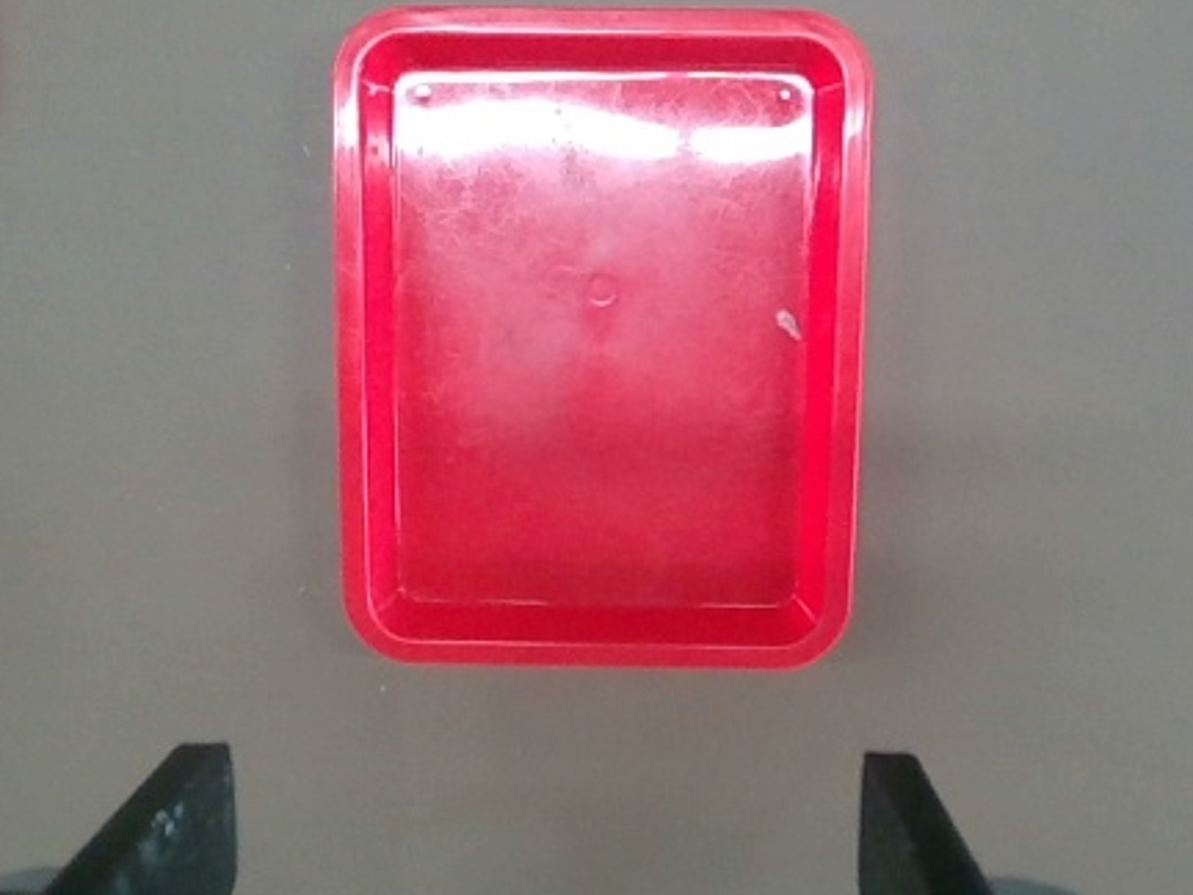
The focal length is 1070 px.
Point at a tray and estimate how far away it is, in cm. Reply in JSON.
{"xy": [597, 332], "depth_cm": 56.7}
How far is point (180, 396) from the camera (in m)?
0.58
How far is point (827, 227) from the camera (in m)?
0.55
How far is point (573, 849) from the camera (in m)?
0.61
